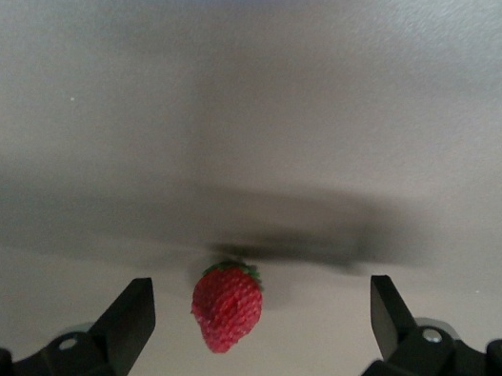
the small red strawberry at pixel (226, 302) relative offset (hand frame) (cm): left: 1.5 / down: 0.4 / back: 1.0
